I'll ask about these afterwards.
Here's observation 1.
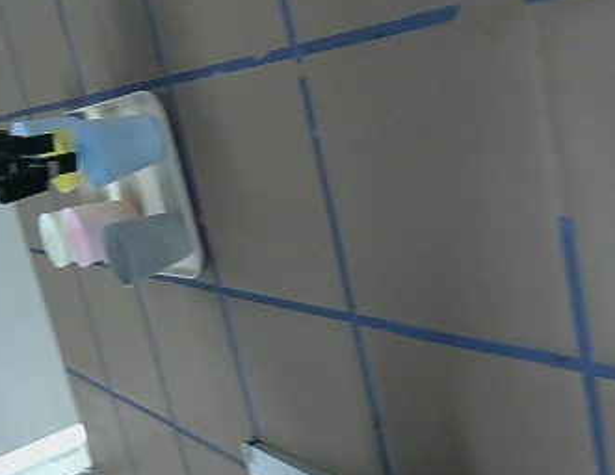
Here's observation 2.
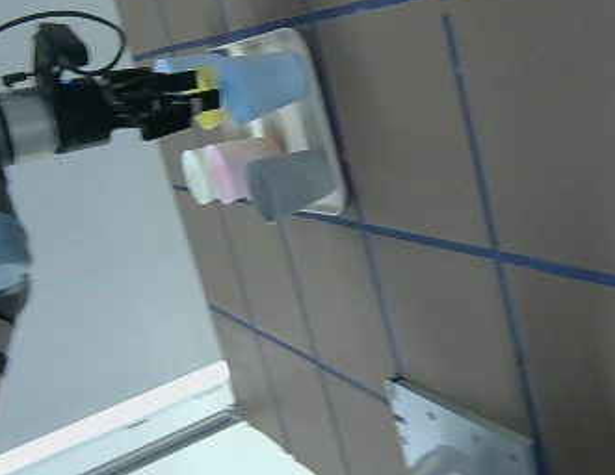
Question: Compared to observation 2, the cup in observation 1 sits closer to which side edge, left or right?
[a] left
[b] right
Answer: [a]

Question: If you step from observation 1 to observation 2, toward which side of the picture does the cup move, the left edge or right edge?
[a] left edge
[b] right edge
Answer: [b]

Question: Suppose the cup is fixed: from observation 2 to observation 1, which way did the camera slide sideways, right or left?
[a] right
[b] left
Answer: [a]

